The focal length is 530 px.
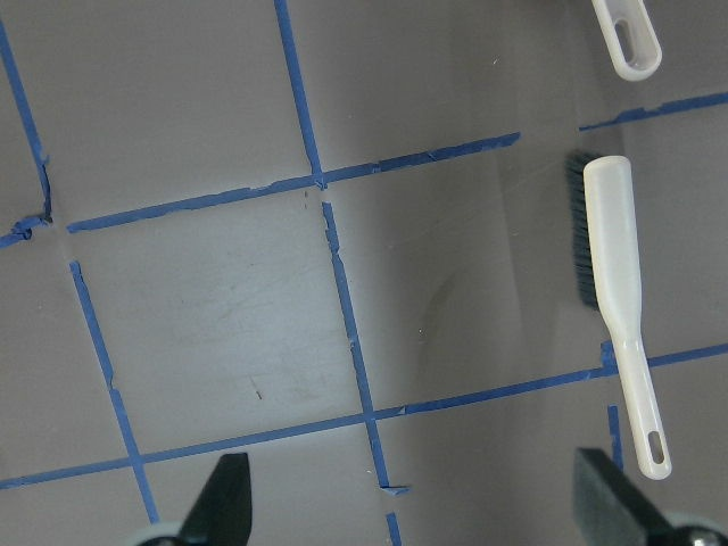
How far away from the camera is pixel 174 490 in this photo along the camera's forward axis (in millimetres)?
556

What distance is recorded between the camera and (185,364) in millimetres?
525

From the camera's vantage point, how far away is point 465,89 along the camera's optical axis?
46.6 cm

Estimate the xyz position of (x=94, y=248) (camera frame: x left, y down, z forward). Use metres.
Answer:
(0.259, -0.022, 0.495)

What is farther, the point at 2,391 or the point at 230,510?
the point at 2,391

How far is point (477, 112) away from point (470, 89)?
2.0cm

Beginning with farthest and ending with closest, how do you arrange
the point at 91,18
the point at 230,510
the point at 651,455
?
1. the point at 651,455
2. the point at 91,18
3. the point at 230,510

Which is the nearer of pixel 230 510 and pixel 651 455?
pixel 230 510

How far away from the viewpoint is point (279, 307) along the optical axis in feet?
1.683

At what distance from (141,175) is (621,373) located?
1.554 ft

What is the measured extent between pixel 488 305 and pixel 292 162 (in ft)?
0.753

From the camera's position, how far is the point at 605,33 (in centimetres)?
44.7

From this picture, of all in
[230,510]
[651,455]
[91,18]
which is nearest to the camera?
[230,510]

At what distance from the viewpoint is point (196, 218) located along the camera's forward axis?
0.490 metres

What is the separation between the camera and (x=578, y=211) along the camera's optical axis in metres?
0.495

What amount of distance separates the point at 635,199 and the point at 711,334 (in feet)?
0.534

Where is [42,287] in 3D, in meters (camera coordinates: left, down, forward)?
(0.314, 0.015, 0.503)

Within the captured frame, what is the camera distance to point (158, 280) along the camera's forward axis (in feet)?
1.653

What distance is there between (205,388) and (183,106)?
0.270 m

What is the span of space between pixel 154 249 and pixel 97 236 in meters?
0.053

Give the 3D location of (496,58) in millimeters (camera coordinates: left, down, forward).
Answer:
(-106, -185, 460)

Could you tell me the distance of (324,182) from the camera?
484 mm
